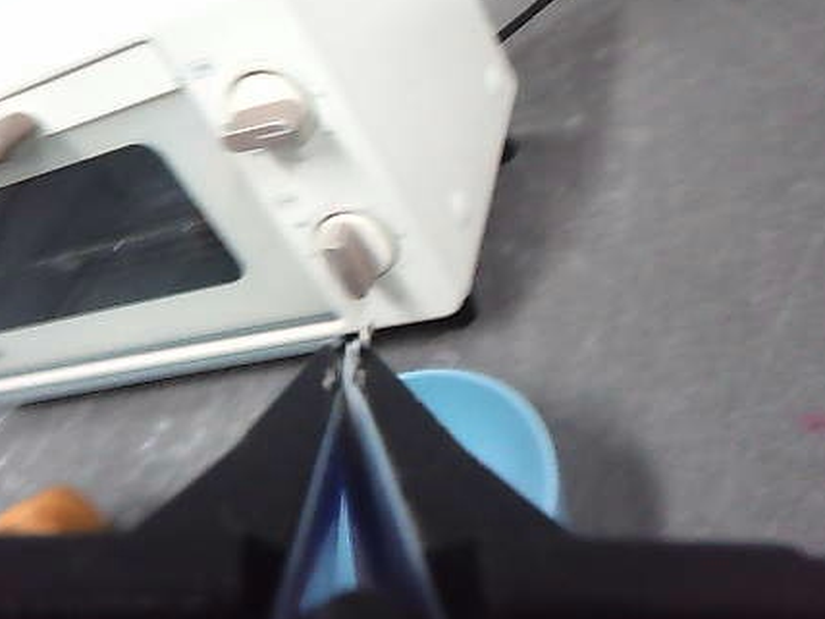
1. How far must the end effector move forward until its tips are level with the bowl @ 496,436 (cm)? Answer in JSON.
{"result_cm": 14.8}
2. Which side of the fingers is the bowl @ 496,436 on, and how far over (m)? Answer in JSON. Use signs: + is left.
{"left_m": -0.055}
